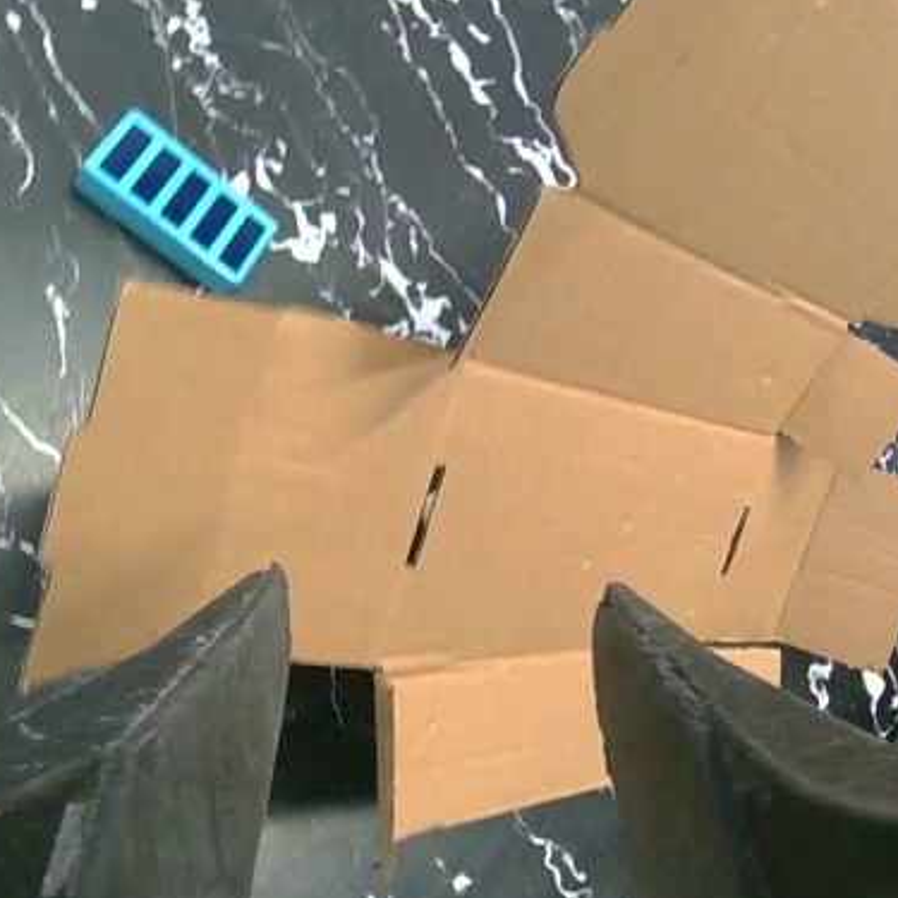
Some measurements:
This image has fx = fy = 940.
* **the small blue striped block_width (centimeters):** 3.2
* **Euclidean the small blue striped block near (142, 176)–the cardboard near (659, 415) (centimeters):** 18.0
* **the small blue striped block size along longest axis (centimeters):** 5.7
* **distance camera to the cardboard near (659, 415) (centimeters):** 30.8
